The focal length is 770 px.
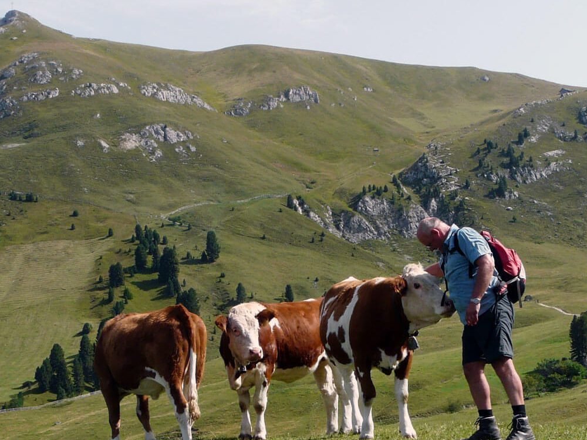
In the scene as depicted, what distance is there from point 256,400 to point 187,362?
2932 mm

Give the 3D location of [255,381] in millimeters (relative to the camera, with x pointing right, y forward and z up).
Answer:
(-1005, 21010, -4356)

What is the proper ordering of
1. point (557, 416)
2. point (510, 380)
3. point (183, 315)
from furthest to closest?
point (557, 416) → point (183, 315) → point (510, 380)

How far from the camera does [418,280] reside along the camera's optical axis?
51.8ft

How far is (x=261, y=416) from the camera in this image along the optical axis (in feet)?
68.1

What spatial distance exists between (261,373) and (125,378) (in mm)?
3532

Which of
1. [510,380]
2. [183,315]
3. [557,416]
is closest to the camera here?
[510,380]

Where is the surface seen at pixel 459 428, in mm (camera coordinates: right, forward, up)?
(4056, 18642, -5114)

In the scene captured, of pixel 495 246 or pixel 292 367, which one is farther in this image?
pixel 292 367

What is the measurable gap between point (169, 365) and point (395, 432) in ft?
18.4

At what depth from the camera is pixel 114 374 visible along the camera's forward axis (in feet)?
64.6

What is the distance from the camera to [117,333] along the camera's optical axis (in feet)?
64.6

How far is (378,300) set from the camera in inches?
674

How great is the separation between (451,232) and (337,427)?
8.45 metres

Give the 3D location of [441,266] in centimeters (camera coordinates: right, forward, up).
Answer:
(292, 1508, -91)

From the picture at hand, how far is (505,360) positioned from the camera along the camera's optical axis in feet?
45.7

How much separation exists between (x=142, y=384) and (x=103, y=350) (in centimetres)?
163

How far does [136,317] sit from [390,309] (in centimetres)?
690

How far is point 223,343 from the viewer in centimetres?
2178

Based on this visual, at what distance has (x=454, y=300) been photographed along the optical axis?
14.6 metres

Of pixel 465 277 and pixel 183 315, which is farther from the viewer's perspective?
pixel 183 315

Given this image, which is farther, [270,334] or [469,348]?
[270,334]

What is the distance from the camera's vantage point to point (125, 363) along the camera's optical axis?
63.2 ft
